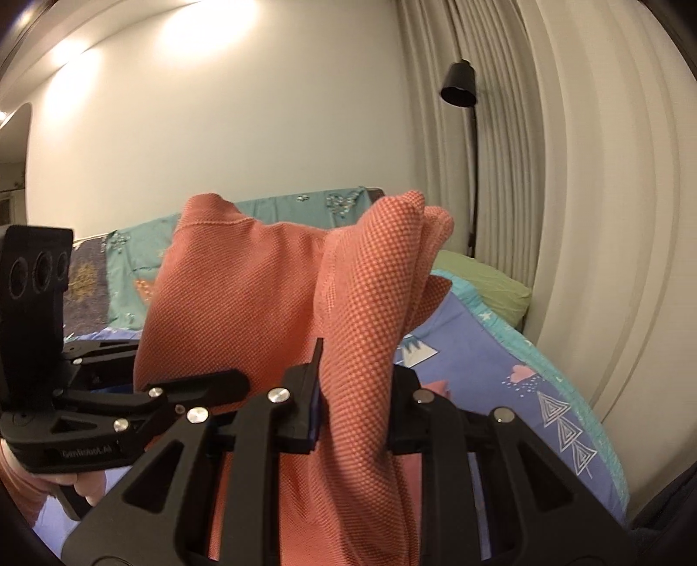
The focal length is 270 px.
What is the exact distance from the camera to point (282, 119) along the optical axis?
1163 millimetres

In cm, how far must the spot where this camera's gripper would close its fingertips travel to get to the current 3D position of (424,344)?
50.1

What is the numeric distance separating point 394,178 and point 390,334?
1.461 meters

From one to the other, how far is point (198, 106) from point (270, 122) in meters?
0.419

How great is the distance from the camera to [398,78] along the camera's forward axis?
1.241 meters

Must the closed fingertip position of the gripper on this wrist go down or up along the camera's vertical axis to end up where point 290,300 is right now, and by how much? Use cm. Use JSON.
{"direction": "up", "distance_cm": 2.3}

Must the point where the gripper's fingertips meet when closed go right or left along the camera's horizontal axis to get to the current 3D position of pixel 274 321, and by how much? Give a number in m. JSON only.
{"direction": "left", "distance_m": 0.041}

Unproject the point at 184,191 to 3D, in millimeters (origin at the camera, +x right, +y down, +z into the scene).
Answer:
(-813, -413, 1095)

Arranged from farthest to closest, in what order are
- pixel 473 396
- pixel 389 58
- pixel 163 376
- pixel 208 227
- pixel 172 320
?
pixel 389 58
pixel 473 396
pixel 208 227
pixel 172 320
pixel 163 376

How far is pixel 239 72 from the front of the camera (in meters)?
1.020

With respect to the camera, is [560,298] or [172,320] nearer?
[172,320]

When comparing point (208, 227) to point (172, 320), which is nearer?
point (172, 320)

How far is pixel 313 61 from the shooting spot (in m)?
1.101

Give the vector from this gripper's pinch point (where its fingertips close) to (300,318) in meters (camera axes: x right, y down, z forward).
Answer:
(-0.027, -0.013, 0.010)

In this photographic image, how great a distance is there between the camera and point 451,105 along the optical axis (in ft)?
3.063

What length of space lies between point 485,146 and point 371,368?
1.033 meters

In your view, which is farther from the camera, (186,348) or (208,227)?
(208,227)

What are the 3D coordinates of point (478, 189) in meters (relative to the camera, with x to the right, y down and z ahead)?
(0.512, -0.339, 0.926)

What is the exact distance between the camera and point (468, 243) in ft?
3.455

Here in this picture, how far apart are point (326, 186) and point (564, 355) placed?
1257 mm

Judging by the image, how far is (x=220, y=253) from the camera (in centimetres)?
14.2

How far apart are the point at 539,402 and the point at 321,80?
1.581 metres

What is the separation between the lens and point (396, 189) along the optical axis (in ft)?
4.667

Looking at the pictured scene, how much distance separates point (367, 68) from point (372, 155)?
55.4 centimetres

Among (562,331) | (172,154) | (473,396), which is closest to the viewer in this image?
(473,396)

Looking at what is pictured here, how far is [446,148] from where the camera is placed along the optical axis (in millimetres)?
1041

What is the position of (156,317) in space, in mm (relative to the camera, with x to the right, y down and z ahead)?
(-102, 22, 113)
